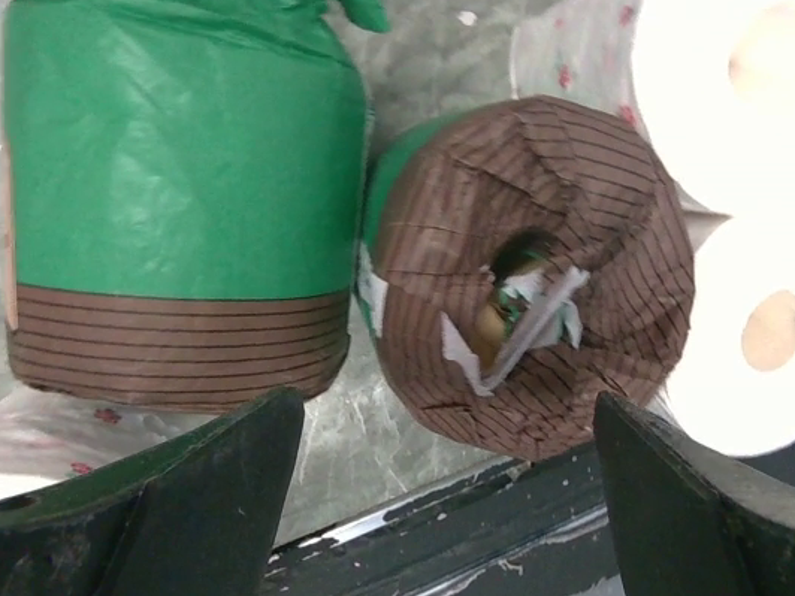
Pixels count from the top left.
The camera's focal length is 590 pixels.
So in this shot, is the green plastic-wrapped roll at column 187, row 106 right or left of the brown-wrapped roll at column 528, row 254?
Left
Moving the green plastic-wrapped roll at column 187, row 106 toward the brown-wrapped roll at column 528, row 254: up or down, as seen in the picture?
Down
